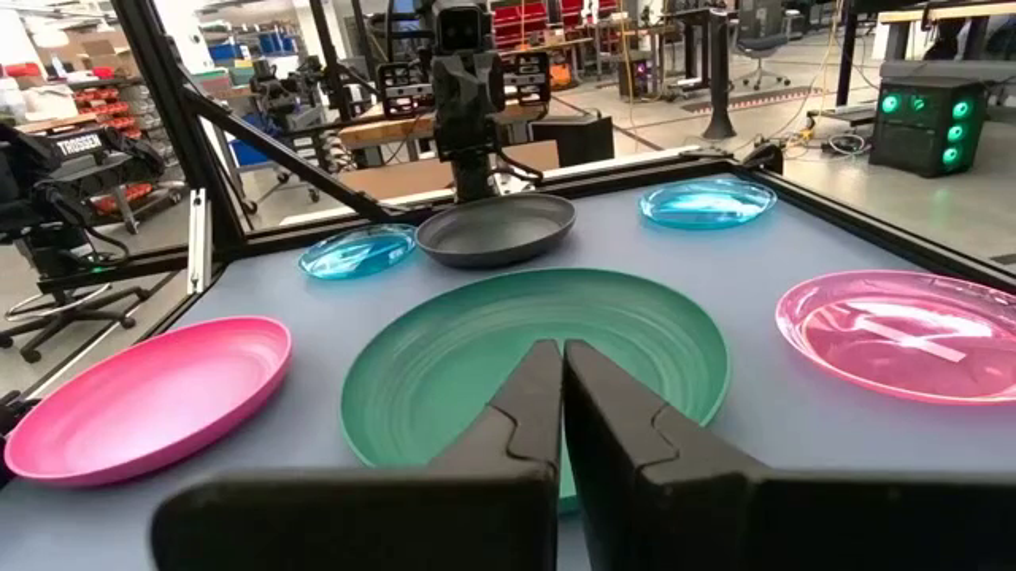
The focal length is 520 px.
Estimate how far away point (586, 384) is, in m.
0.084
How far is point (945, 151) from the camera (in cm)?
286.9
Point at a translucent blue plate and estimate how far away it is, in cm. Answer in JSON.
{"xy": [365, 251], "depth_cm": 67.0}
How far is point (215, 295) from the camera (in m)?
0.637
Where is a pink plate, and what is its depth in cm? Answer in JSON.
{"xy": [170, 394], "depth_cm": 43.7}
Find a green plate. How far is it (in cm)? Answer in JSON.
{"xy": [435, 364], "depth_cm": 39.9}
